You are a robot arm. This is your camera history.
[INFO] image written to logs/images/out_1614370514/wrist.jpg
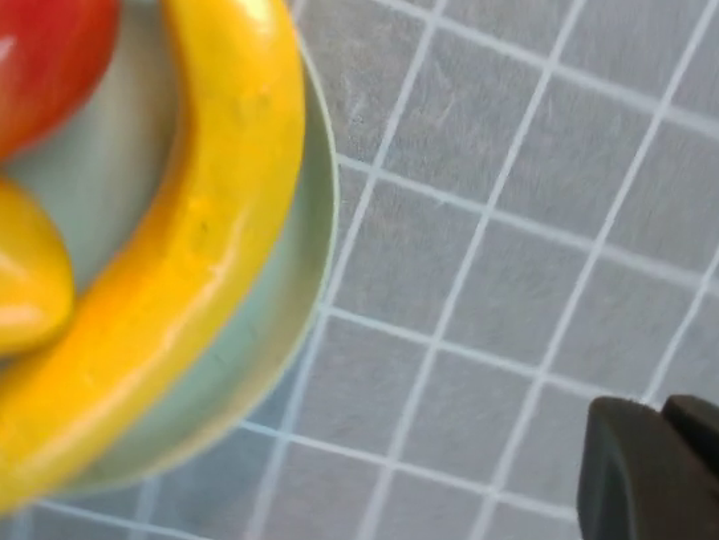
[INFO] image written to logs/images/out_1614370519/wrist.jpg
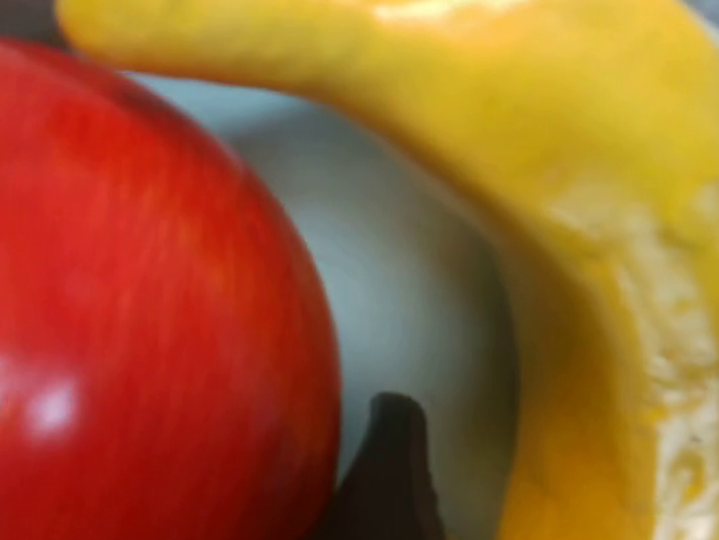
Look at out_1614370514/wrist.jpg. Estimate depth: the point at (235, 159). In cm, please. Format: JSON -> {"answer_cm": 21.4}
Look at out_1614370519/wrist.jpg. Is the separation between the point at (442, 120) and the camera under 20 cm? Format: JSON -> {"answer": true}
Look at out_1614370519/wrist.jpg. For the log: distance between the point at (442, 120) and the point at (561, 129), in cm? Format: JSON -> {"answer_cm": 1.2}
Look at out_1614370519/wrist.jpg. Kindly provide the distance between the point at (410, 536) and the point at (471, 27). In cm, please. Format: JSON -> {"answer_cm": 5.0}
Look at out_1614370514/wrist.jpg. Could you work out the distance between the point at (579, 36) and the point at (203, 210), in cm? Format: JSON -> {"answer_cm": 13.9}
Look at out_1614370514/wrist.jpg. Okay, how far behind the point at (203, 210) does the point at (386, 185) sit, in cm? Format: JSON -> {"answer_cm": 5.9}
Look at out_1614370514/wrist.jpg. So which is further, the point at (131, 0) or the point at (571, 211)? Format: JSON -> {"answer": "point at (571, 211)"}
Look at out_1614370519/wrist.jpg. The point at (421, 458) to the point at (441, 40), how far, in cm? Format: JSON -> {"answer_cm": 4.8}
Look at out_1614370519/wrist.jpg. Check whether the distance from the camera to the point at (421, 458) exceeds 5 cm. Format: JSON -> {"answer": true}
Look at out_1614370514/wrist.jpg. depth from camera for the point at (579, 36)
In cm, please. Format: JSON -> {"answer_cm": 27.0}
